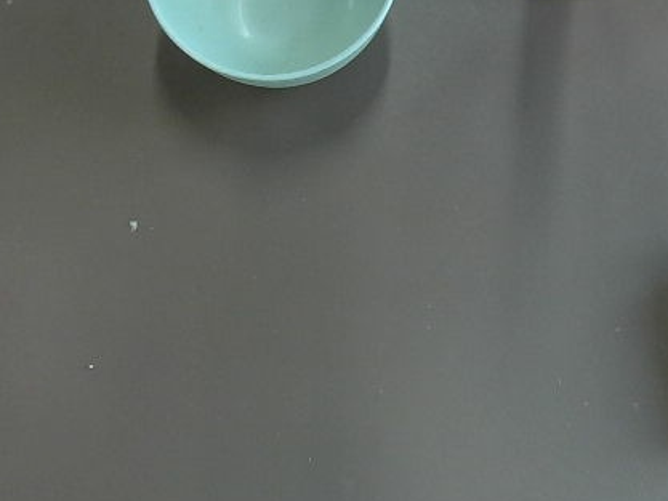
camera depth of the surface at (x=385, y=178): 42.5 cm
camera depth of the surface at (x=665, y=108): 41.9 cm
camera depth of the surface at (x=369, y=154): 42.8 cm
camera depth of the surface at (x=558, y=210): 41.5 cm
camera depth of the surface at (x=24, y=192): 44.1 cm
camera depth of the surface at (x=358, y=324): 41.5 cm
